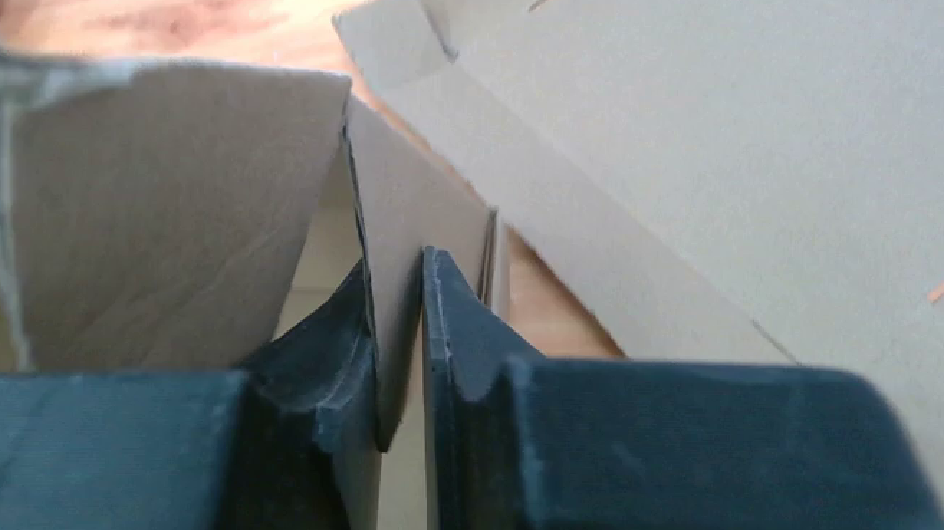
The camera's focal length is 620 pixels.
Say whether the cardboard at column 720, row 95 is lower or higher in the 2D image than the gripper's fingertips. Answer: higher
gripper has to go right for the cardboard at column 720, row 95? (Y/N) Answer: Y
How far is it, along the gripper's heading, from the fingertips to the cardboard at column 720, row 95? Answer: around 6.8 inches
